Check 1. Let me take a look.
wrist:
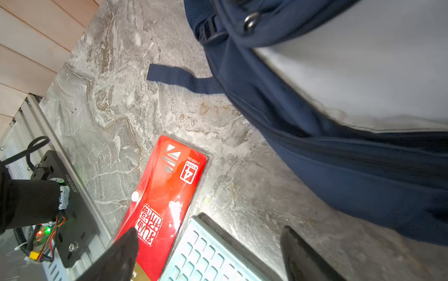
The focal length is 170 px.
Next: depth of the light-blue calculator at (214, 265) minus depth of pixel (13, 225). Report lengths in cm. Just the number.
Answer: -2.6
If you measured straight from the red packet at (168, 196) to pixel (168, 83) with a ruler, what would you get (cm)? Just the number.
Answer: 14.6
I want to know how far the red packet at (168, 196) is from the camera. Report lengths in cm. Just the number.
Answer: 19.8
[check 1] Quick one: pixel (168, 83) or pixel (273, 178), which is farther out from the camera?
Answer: pixel (168, 83)
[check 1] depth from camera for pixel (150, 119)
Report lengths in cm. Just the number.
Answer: 24.2
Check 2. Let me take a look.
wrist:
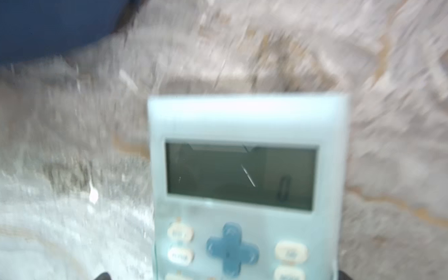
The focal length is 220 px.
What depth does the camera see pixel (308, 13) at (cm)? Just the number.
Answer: 8.8
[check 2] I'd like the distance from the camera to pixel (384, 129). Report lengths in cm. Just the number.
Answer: 8.5
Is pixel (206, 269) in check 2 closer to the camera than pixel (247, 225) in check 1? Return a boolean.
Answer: True
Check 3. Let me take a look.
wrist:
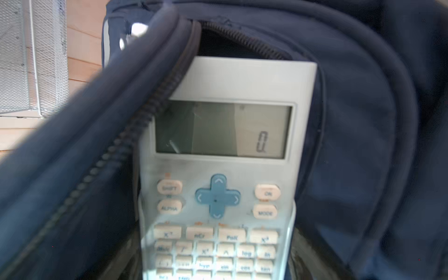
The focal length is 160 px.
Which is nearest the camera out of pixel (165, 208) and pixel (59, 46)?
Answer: pixel (165, 208)
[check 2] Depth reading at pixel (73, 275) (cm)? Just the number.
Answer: 14.1
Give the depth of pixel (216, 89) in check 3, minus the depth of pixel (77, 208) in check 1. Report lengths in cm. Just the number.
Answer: -17.0
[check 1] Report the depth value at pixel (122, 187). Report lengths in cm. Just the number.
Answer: 23.2
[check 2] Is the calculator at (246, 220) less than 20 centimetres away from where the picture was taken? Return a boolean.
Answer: True
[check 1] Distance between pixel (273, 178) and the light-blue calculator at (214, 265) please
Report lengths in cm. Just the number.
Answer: 9.8
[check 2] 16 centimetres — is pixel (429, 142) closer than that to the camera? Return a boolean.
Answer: True
